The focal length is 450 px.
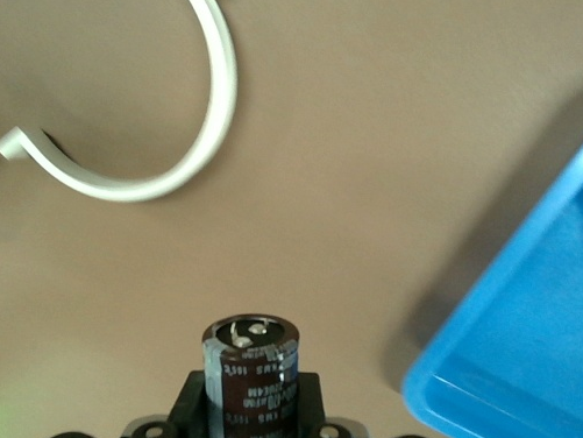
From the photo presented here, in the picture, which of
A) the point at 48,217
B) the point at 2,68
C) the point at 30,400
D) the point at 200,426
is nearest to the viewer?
the point at 200,426

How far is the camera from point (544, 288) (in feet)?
1.027

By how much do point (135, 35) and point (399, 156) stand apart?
19.0 cm

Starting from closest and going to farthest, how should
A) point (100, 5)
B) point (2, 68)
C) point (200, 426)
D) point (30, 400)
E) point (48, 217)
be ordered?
point (200, 426)
point (100, 5)
point (2, 68)
point (48, 217)
point (30, 400)

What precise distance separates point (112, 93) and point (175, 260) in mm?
127

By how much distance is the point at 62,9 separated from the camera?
298 mm

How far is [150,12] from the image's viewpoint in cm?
29.1

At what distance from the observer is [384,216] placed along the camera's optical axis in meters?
0.313

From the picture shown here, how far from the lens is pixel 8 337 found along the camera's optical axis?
39.3cm

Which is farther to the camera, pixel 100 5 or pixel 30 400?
pixel 30 400

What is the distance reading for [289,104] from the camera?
0.298m

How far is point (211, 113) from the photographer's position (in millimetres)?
282

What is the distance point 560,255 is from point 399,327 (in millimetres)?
120

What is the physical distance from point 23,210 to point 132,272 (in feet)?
0.320

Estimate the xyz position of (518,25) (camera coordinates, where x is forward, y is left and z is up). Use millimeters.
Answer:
(267, -131, 111)

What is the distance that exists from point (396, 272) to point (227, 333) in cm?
21.2

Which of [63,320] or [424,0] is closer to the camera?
[424,0]

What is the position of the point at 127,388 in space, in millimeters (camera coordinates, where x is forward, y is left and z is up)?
(394, 148, -153)

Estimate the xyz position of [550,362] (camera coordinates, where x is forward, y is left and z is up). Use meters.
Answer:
(0.330, -0.192, -0.106)

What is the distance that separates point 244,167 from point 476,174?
15.4 cm

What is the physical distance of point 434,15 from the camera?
271 millimetres

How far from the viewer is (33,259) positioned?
0.363m

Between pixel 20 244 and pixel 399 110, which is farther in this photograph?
pixel 20 244
